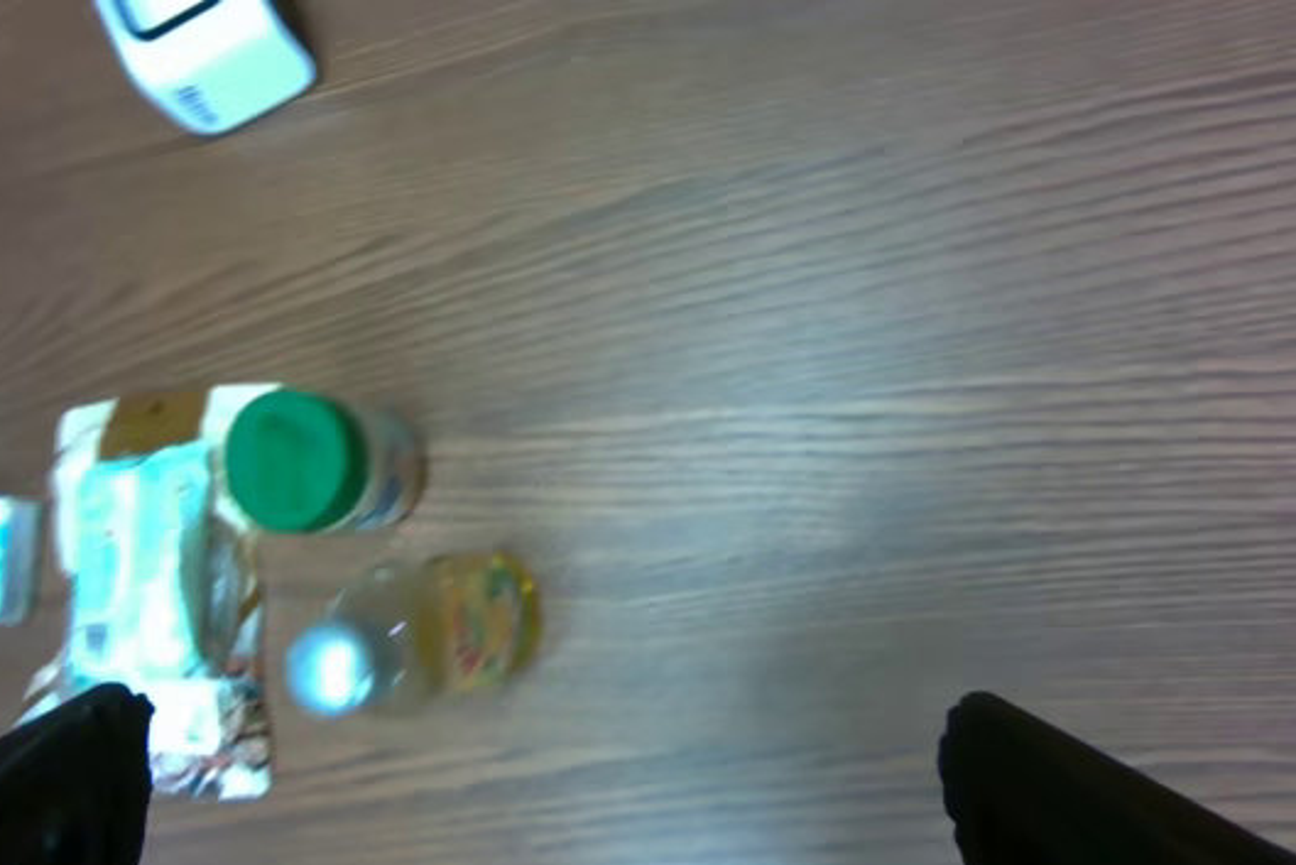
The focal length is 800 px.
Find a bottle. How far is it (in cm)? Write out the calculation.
Location: (420, 638)
Edges: (402, 567), (422, 705)
Size in pixels = sqrt((422 - 402)^2 + (705 - 567)^2) = 139 px
Physical size ≈ 5.2 cm
Distance from the camera = focal length * physical size / size in pixels = 800 * 5.2 / 139 = 29.9 cm
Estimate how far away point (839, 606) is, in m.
0.368
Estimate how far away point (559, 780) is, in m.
0.396
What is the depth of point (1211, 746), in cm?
32.4
